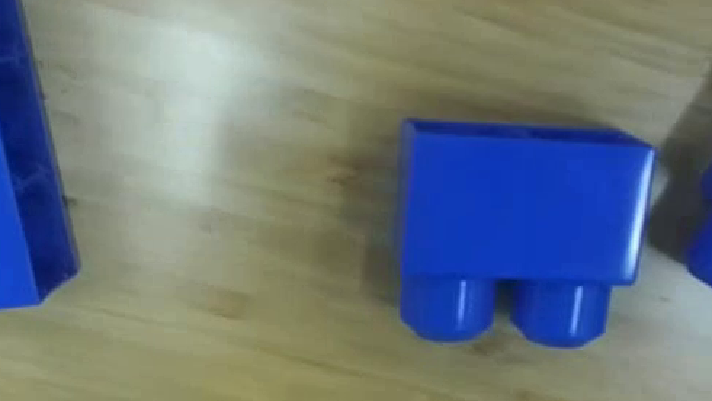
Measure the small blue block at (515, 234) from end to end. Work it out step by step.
Actual size ≈ 6.2 cm
Endpoints: (398, 229), (639, 241)
Size in pixels = √((639 - 398)² + (241 - 229)²) = 241 px
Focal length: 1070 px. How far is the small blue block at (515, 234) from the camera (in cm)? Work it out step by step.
Distance = focal length · actual size / size in pixels = 1070 · 6.2 / 241 = 27.5 cm
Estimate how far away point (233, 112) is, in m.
0.301
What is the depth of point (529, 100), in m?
0.301
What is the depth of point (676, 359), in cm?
32.8
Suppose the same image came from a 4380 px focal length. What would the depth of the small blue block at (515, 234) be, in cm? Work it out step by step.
Distance = focal length · actual size / size in pixels = 4380 · 6.2 / 241 = 112.7 cm
